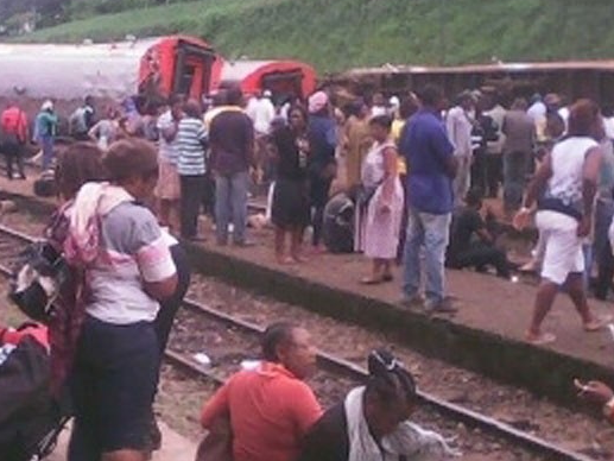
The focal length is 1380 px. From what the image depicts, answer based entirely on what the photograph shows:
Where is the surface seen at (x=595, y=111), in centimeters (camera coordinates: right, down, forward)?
(196, -81, 954)

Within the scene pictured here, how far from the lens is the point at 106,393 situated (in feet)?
17.4

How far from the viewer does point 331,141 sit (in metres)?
14.3

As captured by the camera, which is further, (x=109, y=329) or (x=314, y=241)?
(x=314, y=241)

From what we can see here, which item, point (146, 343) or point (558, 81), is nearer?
point (146, 343)

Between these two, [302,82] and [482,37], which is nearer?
[302,82]

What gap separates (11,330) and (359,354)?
14.2 ft

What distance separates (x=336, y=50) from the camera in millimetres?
40208

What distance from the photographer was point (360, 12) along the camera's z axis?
40.8 m

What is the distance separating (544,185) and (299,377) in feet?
12.6

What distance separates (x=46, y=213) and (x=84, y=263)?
50.4ft

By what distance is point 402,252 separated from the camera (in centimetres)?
1396

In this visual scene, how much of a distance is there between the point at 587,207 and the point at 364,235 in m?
5.09

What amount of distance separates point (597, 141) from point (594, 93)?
574 inches

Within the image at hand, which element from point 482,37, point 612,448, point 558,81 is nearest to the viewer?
point 612,448

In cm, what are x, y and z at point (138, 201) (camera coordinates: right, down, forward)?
(-66, -11, 540)

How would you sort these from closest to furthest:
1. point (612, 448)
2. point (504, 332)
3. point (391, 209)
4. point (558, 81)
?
1. point (612, 448)
2. point (504, 332)
3. point (391, 209)
4. point (558, 81)

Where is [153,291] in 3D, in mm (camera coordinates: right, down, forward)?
(-585, 234, 5252)

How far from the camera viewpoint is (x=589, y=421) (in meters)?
9.15

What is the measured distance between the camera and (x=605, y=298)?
12549 mm

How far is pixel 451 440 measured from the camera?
883 centimetres

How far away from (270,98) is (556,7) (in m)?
12.3

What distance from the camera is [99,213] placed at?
531 cm
